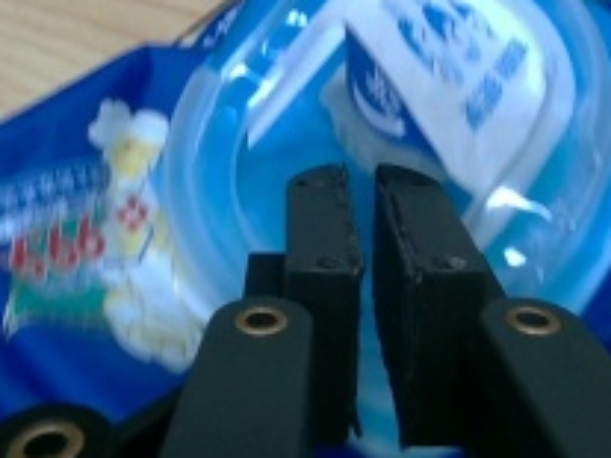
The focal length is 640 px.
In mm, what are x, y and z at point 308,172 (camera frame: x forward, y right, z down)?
(102, 0, -9)

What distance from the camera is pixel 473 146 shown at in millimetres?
98

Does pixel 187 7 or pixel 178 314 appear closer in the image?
pixel 178 314

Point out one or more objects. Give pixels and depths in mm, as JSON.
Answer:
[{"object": "wipes pack", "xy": [417, 119], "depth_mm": 97}]

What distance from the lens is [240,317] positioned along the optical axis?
0.235 feet

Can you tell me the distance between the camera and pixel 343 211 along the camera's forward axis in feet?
0.297

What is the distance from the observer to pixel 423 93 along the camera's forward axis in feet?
0.324

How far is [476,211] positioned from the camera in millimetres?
99

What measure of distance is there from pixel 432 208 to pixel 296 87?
4.0 cm

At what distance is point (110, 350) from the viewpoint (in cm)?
10.9

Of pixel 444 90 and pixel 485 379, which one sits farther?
pixel 444 90

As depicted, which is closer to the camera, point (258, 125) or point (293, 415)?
point (293, 415)

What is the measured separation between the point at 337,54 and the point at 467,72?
24mm

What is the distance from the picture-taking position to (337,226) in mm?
87

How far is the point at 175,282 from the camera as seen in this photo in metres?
0.112

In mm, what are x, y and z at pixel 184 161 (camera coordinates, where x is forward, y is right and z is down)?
(118, -22, -13)

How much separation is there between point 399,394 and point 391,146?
40 millimetres

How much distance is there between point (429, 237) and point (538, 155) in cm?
3.6
